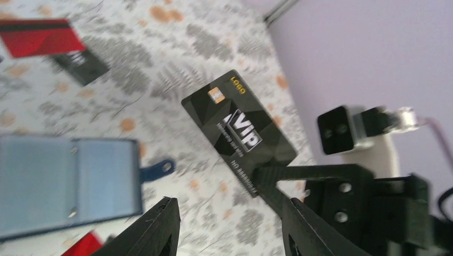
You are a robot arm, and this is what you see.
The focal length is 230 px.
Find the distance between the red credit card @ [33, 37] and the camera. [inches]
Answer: 11.7 in
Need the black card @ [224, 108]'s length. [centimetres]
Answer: 7.5 cm
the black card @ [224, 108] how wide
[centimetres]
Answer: 4.8 cm
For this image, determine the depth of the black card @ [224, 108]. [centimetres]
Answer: 16.9 cm
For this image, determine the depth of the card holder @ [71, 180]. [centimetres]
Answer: 26.5 cm
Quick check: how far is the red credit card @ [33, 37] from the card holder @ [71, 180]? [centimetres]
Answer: 19.4 cm
